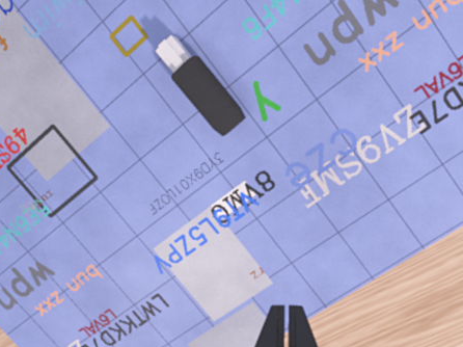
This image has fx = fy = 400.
Operator: In the wrist view, how should the gripper be shifted to sit in line with the plug? Answer in a sentence.
Robot: The move is 4.5 cm left and 5.4 cm up.
Operator: What vertical offset, in the gripper frame, lies between the surface at [416, 144] and the gripper's approach axis? Answer in a sentence.
Robot: That's 2.4 cm up, gripper frame.
Operator: need to line up on the surface at [169, 318], how much each way
Answer in a sentence.
Robot: Correction is 7.7 cm left and 9.2 cm down.
Operator: am i left of the surface at [416, 144]
(yes/no)
Robot: yes
Operator: The plug: still ahead of the fingertips after they advance 6 cm in the direction they face? (yes/no)
Robot: yes
